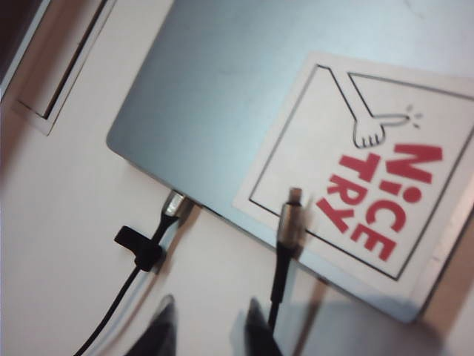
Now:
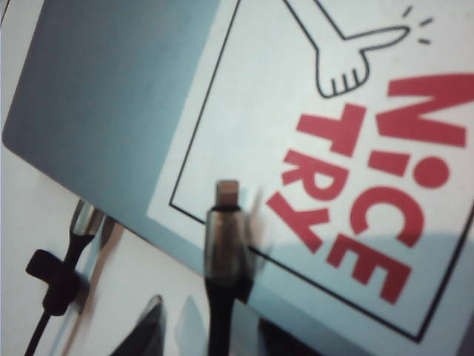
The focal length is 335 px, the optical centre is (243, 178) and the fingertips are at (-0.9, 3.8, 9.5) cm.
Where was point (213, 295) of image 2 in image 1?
[281, 253]
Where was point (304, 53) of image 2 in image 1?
[347, 120]
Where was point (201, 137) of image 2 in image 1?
[275, 160]
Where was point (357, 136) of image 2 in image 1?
[374, 171]
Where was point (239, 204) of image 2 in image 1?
[300, 202]
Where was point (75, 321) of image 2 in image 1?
[152, 279]
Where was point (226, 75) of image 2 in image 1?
[296, 124]
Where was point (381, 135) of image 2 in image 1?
[387, 172]
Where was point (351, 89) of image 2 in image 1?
[373, 145]
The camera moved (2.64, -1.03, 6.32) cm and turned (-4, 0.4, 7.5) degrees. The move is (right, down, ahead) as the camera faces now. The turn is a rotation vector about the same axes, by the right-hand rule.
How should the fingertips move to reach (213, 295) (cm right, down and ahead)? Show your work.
Match in image 1: (281, 253)
Lens distortion: small
With the camera's turn undone = (281, 253) rotated by (4, -0.4, -7.5) degrees = (286, 223)
Disparity in x = 286 − 213 = 73 px
Pixels from centre = 286 − 243 = 43 px
Depth = (focal length × move right − pixels from centre × move ahead) / disparity = (335 × 2.64 − 43 × 6.32) / 73 = (884.4 − 271.76) / 73 = 612.64 / 73 = 8.4 cm
Right of the camera = (x − centre x) × depth / focal length = (213 − 243) × 8.4 / 335 = -0.8 cm
Down from the camera = (y − centre y) × depth / focal length = (295 − 178) × 8.4 / 335 = 2.9 cm
Offset = (right, down, depth) − fingertips = (-0.8, 2.9, 8.4) − (-0.9, 3.8, 9.5) = (0.1, -0.9, -1.1) cm
Between the fingers? maybe
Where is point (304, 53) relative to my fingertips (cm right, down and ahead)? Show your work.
Match in image 1: (347, 120)
Lens distortion: small
With the camera's turn undone = (347, 120) rotated by (4, -0.4, -7.5) degrees = (336, 83)
Disparity in x = 336 − 304 = 32 px
Pixels from centre = 336 − 243 = 93 px
Depth = (focal length × move right − pixels from centre × move ahead) / disparity = (335 × 2.64 − 93 × 6.32) / 32 = (884.4 − 587.76) / 32 = 296.64 / 32 = 9.3 cm
Right of the camera = (x − centre x) × depth / focal length = (304 − 243) × 9.3 / 335 = 1.7 cm
Down from the camera = (y − centre y) × depth / focal length = (53 − 178) × 9.3 / 335 = -3.5 cm
Offset = (right, down, depth) − fingertips = (1.7, -3.5, 9.3) − (-0.9, 3.8, 9.5) = (2.6, -7.3, -0.2) cm
Between the fingers? no
